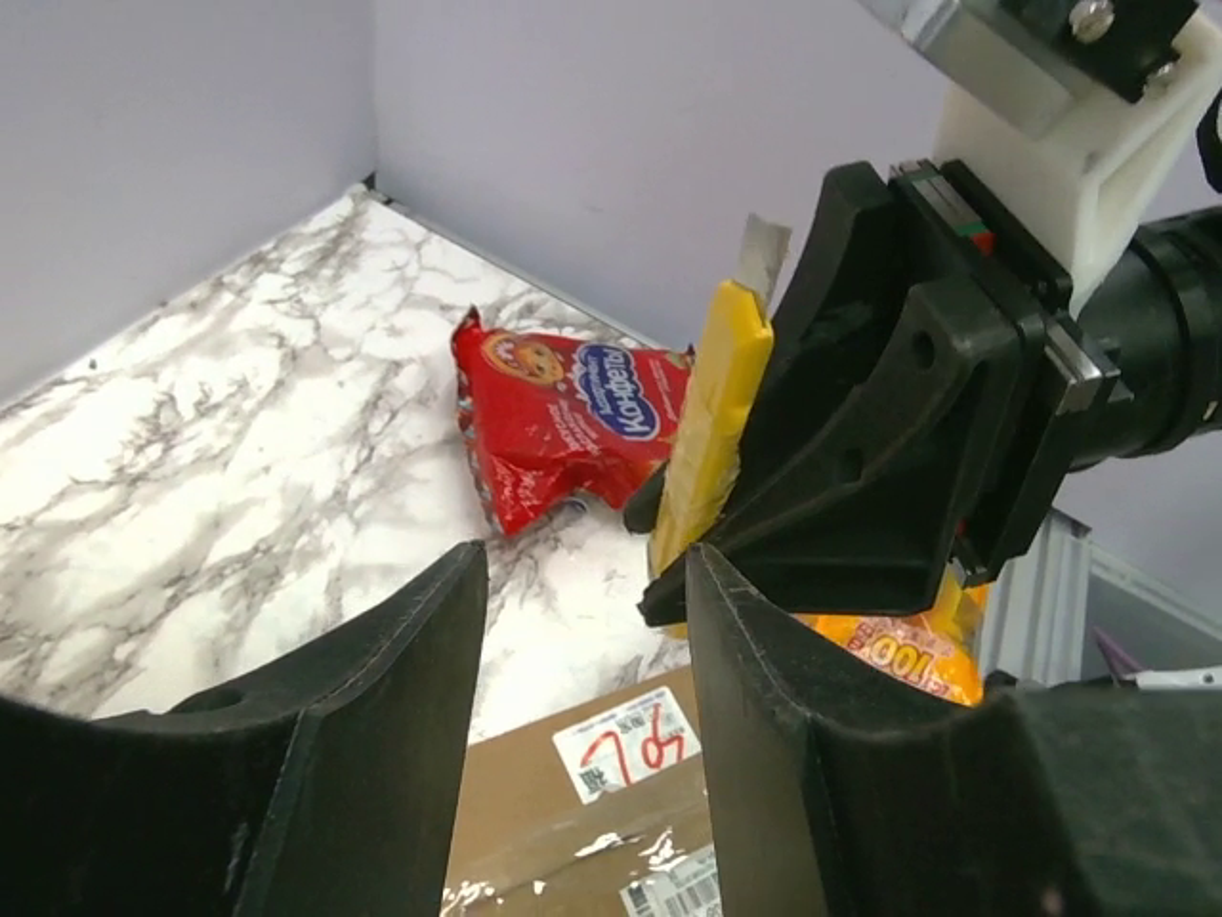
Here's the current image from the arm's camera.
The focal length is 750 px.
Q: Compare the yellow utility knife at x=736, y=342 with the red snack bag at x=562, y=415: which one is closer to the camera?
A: yellow utility knife
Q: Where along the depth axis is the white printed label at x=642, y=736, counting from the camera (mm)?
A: 416
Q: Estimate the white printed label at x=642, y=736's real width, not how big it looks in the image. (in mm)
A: 39
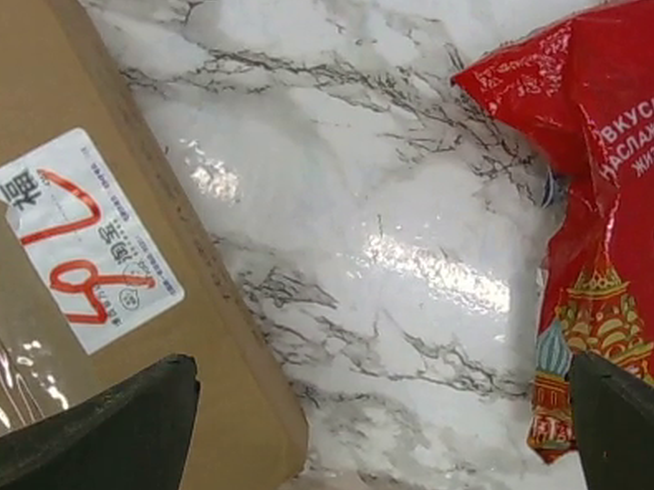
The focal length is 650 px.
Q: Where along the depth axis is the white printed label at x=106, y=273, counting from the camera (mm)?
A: 242
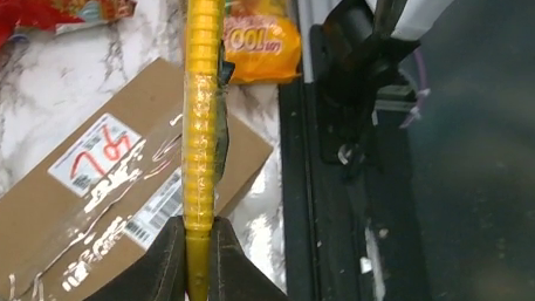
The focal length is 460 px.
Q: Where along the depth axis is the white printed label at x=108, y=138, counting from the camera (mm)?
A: 410
